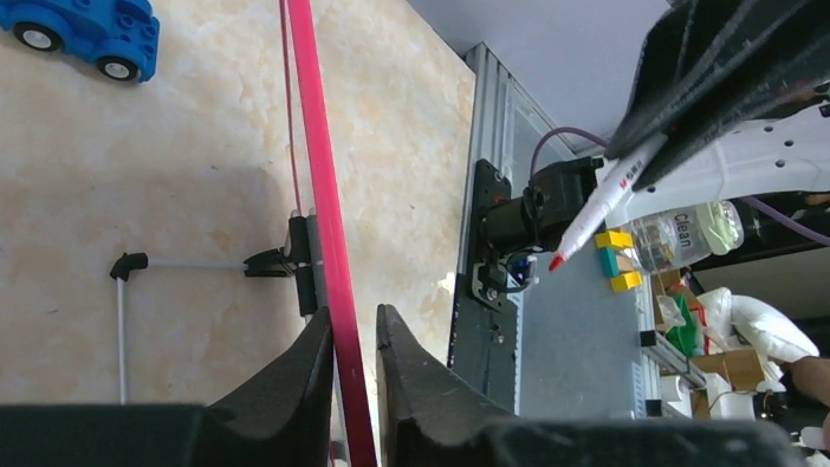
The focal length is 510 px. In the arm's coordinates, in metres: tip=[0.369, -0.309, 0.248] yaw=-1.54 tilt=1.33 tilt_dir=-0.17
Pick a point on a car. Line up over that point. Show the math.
Car: pixel (70, 14)
Spot straight below the gripper: (120, 390)
Gap right in the picture ≈ -0.081 m
Gap up in the picture ≈ 0.215 m
Picture right, in the arm's axes = (cos(yaw), sin(yaw)) = (cos(-1.54), sin(-1.54)) = (0.031, -1.000)
Picture up, in the arm's axes = (-sin(yaw), cos(yaw)) = (1.000, 0.031)
Move = gap right · picture right + gap up · picture up = -0.081 · (0.031, -1.000) + 0.215 · (1.000, 0.031) = (0.212, 0.088) m
Goal = tip + move = (0.369, -0.309) + (0.212, 0.088) = (0.581, -0.221) m
Distance to move = √(0.212² + 0.088²) = 0.230 m
Already lined up (within 0.02 m)? 0.230 ≥ 0.02, so no
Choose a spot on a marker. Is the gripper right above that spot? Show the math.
Marker: pixel (617, 183)
Spot straight below the gripper: (120, 390)
Gap right in the picture ≈ 0.102 m
Gap up in the picture ≈ 0.065 m
Picture right, in the arm's axes = (cos(yaw), sin(yaw)) = (cos(-1.54), sin(-1.54)) = (0.031, -1.000)
Picture up, in the arm's axes = (-sin(yaw), cos(yaw)) = (1.000, 0.031)
Move = gap right · picture right + gap up · picture up = 0.102 · (0.031, -1.000) + 0.065 · (1.000, 0.031) = (0.068, -0.100) m
Goal = tip + move = (0.369, -0.309) + (0.068, -0.100) = (0.437, -0.409) m
Distance to move = √(0.068² + (-0.100)²) = 0.121 m
Lined up (within 0.02 m)? 0.121 ≥ 0.02, so no
